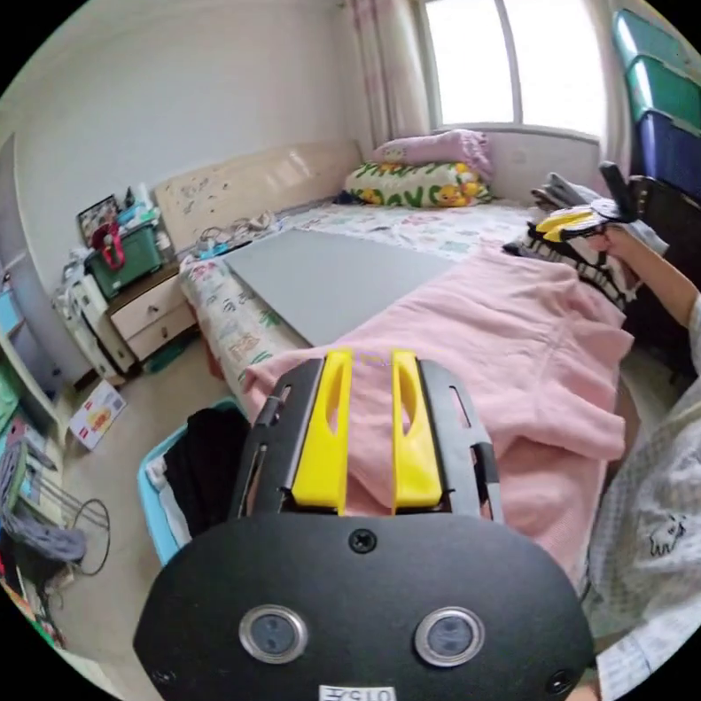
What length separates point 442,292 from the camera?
0.795 m

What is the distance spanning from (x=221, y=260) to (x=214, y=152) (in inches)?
77.61

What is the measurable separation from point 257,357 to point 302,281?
503mm

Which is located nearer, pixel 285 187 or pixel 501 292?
pixel 501 292

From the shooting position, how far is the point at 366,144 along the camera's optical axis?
322.6 cm

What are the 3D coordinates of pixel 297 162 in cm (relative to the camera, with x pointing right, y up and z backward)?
(-85.8, 283.3, -309.2)

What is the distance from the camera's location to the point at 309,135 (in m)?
2.994

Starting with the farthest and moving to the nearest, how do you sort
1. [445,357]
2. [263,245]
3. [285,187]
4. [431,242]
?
[285,187] → [263,245] → [431,242] → [445,357]

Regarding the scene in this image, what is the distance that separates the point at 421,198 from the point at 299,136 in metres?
2.382

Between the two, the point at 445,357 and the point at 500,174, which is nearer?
the point at 445,357

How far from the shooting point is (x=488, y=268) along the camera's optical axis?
0.871m

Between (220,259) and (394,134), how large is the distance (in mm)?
3070

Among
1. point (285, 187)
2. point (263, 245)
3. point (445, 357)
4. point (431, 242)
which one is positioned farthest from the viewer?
point (285, 187)

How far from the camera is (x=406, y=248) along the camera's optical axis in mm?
1237

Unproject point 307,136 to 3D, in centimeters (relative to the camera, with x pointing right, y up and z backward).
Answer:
(-74.2, 330.5, -298.3)

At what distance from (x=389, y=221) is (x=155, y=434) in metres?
2.682

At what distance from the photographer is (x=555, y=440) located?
339mm

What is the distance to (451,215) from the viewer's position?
1844mm

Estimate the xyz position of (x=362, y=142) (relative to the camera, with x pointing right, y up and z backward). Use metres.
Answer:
(0.144, 3.438, -3.242)

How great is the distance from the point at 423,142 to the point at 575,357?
116.70 inches

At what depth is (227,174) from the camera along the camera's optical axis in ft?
8.622

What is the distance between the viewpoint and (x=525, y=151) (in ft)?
6.120

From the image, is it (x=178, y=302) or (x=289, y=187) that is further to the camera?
(x=289, y=187)
